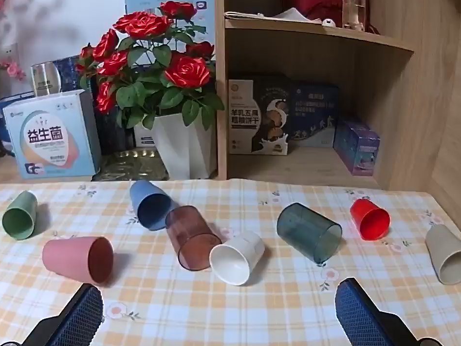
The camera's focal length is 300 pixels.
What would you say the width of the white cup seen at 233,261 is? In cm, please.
I'd say 6.0 cm.

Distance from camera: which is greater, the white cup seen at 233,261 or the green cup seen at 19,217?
The green cup is deeper.

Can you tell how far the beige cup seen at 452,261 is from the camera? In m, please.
0.409 m.

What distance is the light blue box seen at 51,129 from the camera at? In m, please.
It's 0.720 m away.

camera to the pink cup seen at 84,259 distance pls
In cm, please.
It's roughly 38.9 cm from the lens.

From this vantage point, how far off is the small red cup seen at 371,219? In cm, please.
Close to 51.6 cm.

